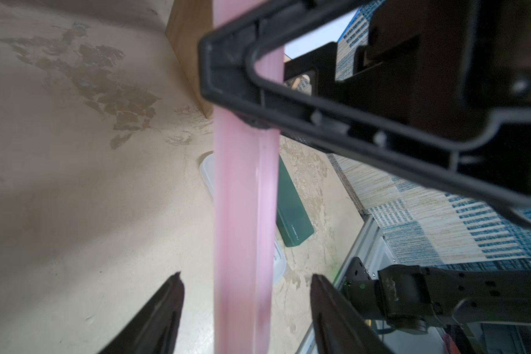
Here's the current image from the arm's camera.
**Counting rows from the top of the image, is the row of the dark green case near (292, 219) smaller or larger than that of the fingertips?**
smaller

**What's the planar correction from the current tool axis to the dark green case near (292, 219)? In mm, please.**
83 millimetres to the right, 159 millimetres down

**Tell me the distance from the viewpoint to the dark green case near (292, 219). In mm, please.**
about 380 millimetres

